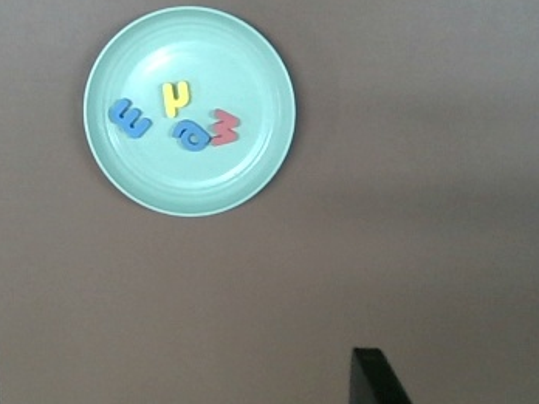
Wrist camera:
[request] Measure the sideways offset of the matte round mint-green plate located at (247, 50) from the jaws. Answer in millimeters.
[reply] I'd say 42 mm to the right.
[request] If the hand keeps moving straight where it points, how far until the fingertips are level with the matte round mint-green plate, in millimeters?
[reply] About 420 mm, forward only.
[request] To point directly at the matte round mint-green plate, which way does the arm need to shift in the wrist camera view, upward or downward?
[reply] It has to go up to point at the matte round mint-green plate.
